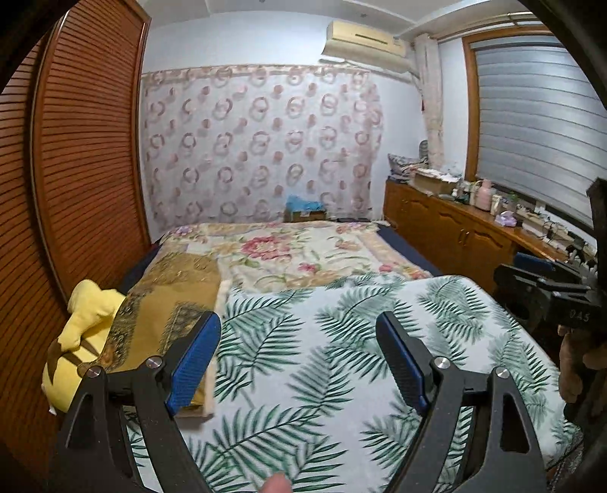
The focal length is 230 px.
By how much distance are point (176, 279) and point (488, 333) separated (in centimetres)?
51.4

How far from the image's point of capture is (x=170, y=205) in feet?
6.12

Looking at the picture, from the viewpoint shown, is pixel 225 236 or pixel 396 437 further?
pixel 225 236

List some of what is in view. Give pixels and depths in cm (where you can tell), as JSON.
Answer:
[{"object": "floral blanket", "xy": [288, 254], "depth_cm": 114.8}, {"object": "palm-leaf sheet", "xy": [341, 341], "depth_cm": 31.0}, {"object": "sideboard", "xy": [455, 227], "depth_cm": 138.8}, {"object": "yellow plush", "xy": [76, 341]}, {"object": "folded cloth", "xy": [166, 310], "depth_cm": 25.0}, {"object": "wooden wardrobe", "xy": [87, 151]}]

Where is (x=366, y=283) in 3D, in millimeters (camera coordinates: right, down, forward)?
(233, 93, 774)

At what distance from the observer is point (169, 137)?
5.261ft

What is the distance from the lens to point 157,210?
1849 millimetres

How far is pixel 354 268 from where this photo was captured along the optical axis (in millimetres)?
1041

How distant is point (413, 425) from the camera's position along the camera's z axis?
18.6cm

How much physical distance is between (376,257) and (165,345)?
1.09 metres

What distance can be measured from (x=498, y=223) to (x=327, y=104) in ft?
5.48

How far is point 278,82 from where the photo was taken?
1.60m

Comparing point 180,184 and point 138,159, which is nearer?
point 138,159

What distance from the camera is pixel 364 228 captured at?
151.3cm

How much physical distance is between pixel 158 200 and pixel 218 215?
59.8 cm

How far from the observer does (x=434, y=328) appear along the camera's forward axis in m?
0.32

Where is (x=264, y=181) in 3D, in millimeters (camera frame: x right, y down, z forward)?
(-286, -655, 1982)

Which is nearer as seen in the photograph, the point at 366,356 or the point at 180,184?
the point at 366,356
